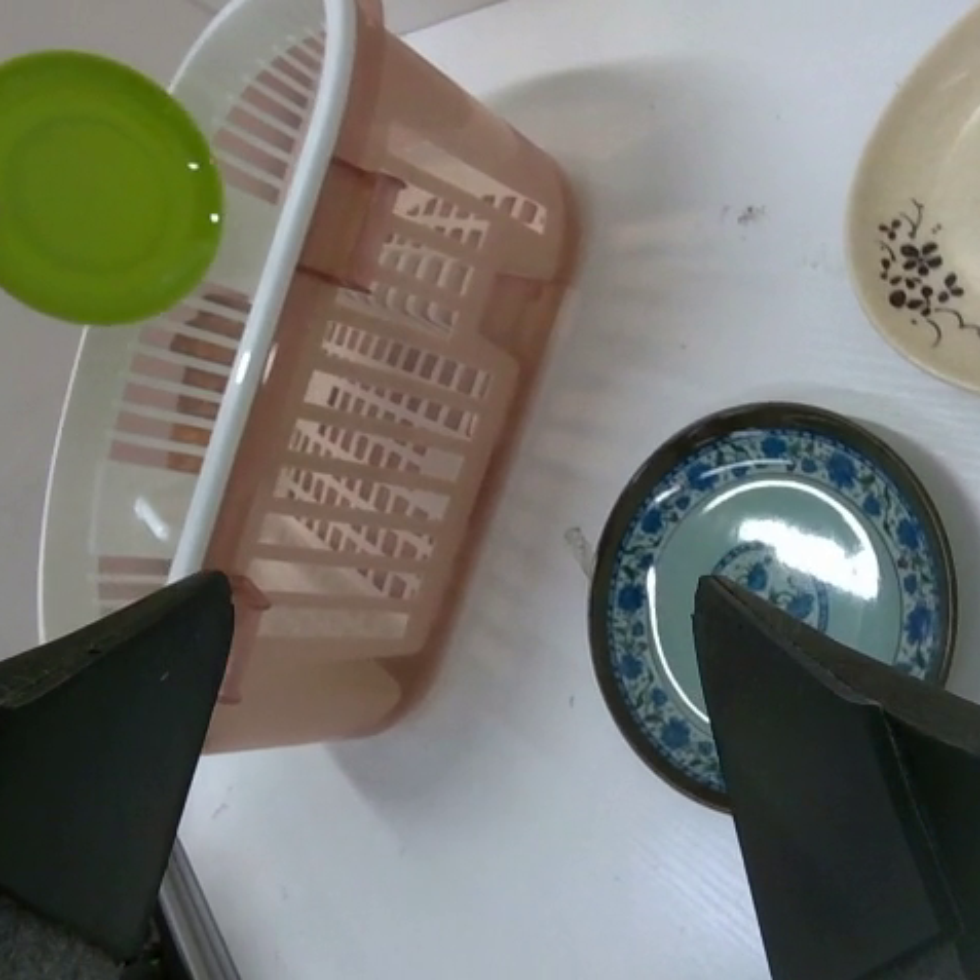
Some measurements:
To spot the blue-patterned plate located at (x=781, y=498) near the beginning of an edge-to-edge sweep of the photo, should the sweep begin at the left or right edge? right
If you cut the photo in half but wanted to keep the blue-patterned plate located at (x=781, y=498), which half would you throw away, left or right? left
